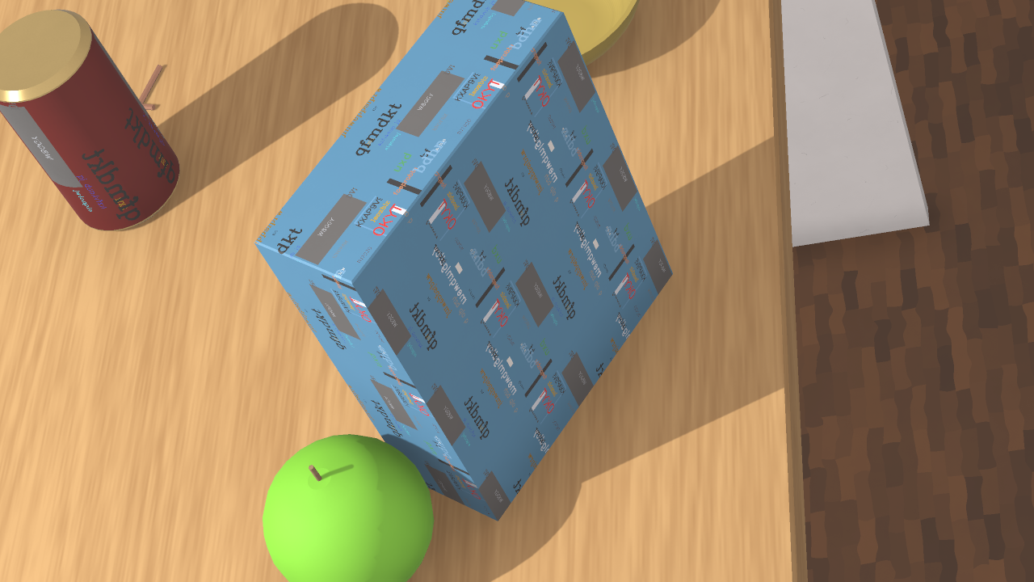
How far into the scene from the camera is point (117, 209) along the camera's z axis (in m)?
1.21

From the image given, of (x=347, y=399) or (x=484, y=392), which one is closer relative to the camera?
(x=484, y=392)

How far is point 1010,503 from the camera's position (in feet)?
5.55

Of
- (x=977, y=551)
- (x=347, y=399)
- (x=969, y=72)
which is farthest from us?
(x=969, y=72)

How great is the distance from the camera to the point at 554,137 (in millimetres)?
961

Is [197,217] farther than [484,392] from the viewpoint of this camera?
Yes

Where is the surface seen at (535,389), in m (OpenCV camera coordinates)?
(0.009, 0.047, 1.015)

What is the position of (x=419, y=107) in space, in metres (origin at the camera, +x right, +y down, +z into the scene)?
(-0.042, -0.080, 0.928)

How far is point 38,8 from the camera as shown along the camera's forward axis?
1371 millimetres

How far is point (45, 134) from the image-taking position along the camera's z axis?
1156mm

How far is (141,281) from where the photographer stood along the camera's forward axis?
1.20m

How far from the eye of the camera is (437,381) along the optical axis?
0.95 meters

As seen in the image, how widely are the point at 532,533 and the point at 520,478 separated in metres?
0.03

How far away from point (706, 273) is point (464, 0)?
207 mm

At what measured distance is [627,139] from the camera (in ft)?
3.77

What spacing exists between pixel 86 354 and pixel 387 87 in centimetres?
32.1

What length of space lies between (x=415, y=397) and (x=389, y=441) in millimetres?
83
